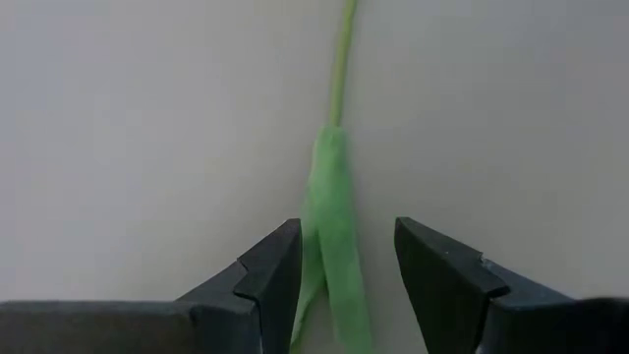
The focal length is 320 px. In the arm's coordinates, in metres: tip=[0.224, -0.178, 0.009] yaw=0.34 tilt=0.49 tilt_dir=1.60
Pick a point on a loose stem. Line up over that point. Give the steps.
Loose stem: pixel (330, 245)
Going straight down, the gripper lands at: (341, 234)
Error right in the image ~ -0.004 m
Error up in the image ~ -0.004 m
Image right, in the arm's axes = (cos(yaw), sin(yaw)) = (cos(0.34), sin(0.34)) = (0.943, 0.333)
Image up, in the arm's axes = (-sin(yaw), cos(yaw)) = (-0.333, 0.943)
Move = error right * image right + error up * image up = -0.004 * (0.943, 0.333) + (-0.004) * (-0.333, 0.943) = (-0.002, -0.005) m
Goal = tip + move = (0.224, -0.178) + (-0.002, -0.005) = (0.222, -0.183) m
Distance to move = sqrt((-0.002)**2 + (-0.005)**2) = 0.005 m
Already lined up (within 0.02 m)? 0.005 < 0.02, so yes
